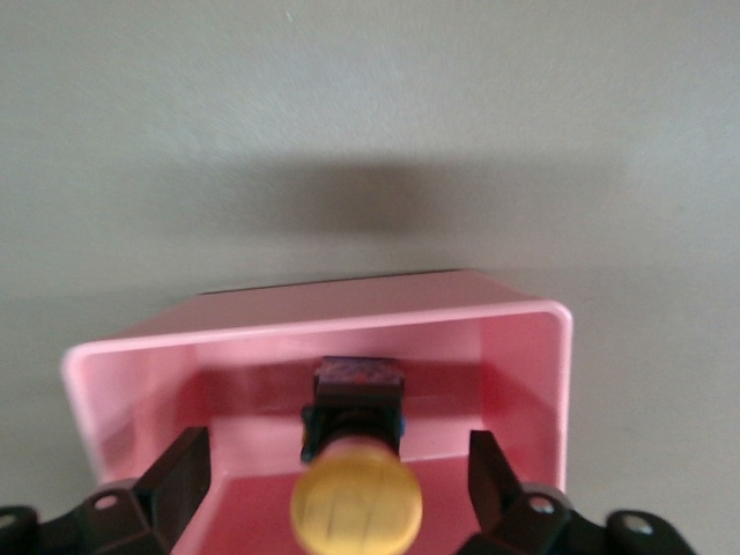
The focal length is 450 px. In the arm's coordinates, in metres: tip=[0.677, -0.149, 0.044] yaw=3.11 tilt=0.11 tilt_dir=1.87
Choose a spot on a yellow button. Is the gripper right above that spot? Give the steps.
Yellow button: at (357, 502)
Spot straight below the gripper: (343, 442)
Gap right in the image ≈ 0.005 m
Gap up in the image ≈ 0.004 m
Image right, in the arm's axes = (cos(yaw), sin(yaw)) = (cos(3.11), sin(3.11)) = (-1.000, 0.032)
Image up, in the arm's axes = (-sin(yaw), cos(yaw)) = (-0.032, -1.000)
Move = gap right * image right + gap up * image up = 0.005 * (-1.000, 0.032) + 0.004 * (-0.032, -1.000) = (-0.005, -0.004) m
New position = tip + move = (0.677, -0.149) + (-0.005, -0.004) = (0.672, -0.153) m
Length of the move = sqrt((-0.005)^2 + (-0.004)^2) = 0.006 m
Lined up (within 0.02 m)? 0.006 < 0.02, so yes
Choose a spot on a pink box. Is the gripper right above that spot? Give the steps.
Pink box: at (520, 382)
Spot straight below the gripper: (343, 442)
Gap right in the image ≈ 0.067 m
Gap up in the image ≈ 0.018 m
Image right, in the arm's axes = (cos(yaw), sin(yaw)) = (cos(3.11), sin(3.11)) = (-1.000, 0.032)
Image up, in the arm's axes = (-sin(yaw), cos(yaw)) = (-0.032, -1.000)
Move = gap right * image right + gap up * image up = 0.067 * (-1.000, 0.032) + 0.018 * (-0.032, -1.000) = (-0.068, -0.016) m
New position = tip + move = (0.677, -0.149) + (-0.068, -0.016) = (0.609, -0.165) m
Length of the move = sqrt((-0.068)^2 + (-0.016)^2) = 0.070 m
Lined up (within 0.02 m)? 0.070 >= 0.02, so no
